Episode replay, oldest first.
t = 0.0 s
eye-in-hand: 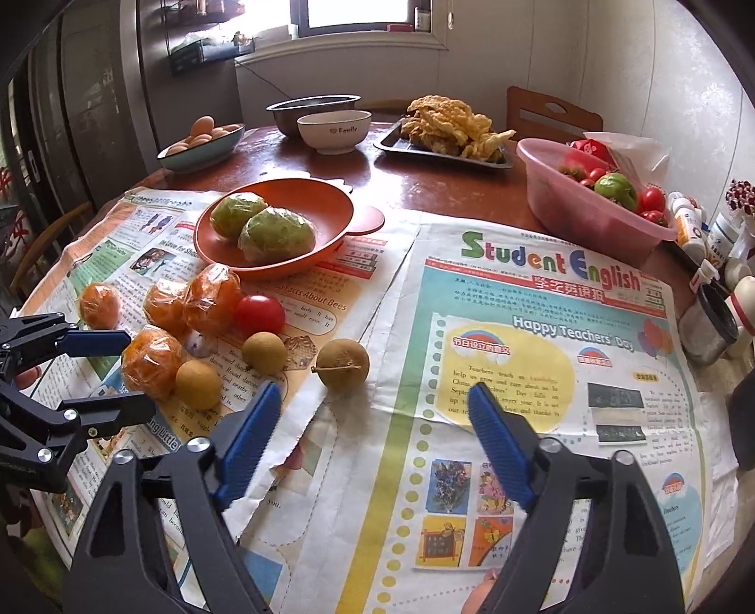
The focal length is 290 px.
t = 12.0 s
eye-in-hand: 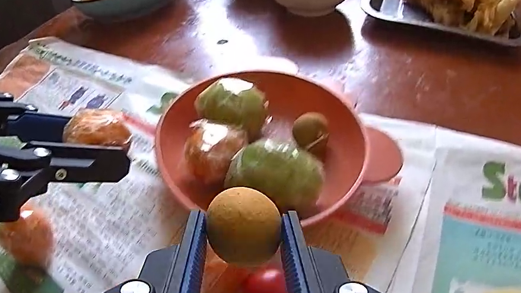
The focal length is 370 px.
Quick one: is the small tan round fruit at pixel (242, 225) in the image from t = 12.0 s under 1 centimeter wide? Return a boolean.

False

